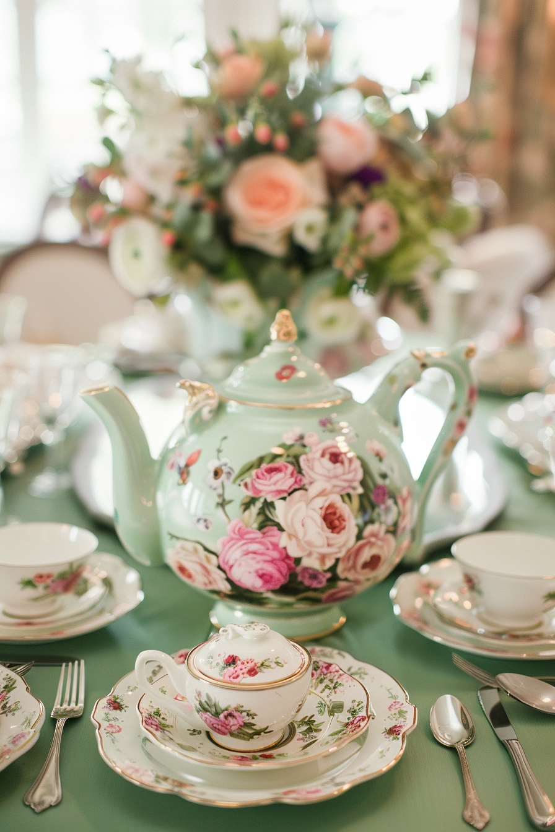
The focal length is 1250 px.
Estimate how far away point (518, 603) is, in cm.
96.9
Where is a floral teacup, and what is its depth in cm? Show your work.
Location: (235, 684)
Opposite edges: (138, 683), (308, 686)
Size in pixels = √((308 − 138)² + (686 − 683)²) = 170 px
Actual size ≈ 11.0 cm
Distance from the camera = focal length × actual size ÷ size in pixels = 1250 × 11.0 ÷ 170 = 80.9 cm
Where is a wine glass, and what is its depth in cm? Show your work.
Location: (55, 408)
Opposite edges: (50, 496), (58, 345)
Size in pixels = √((58 − 50)² + (496 − 345)²) = 151 px
Actual size ≈ 16.8 cm
Distance from the camera = focal length × actual size ÷ size in pixels = 1250 × 16.8 ÷ 151 = 139.1 cm
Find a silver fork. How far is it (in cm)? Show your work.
Location: (60, 712)
Opposite edges: (38, 810), (82, 659)
Size in pixels = √((82 − 38)² + (810 − 659)²) = 157 px
Actual size ≈ 10.0 cm
Distance from the camera = focal length × actual size ÷ size in pixels = 1250 × 10.0 ÷ 157 = 79.6 cm
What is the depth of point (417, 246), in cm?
151.6
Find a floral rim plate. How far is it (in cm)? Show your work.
Location: (258, 781)
Opposite edges: (103, 759), (405, 739)
Size in pixels = √((405 − 103)² + (759 − 739)²) = 303 px
Actual size ≈ 19.1 cm
Distance from the camera = focal length × actual size ÷ size in pixels = 1250 × 19.1 ÷ 303 = 78.8 cm
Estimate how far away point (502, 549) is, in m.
1.05
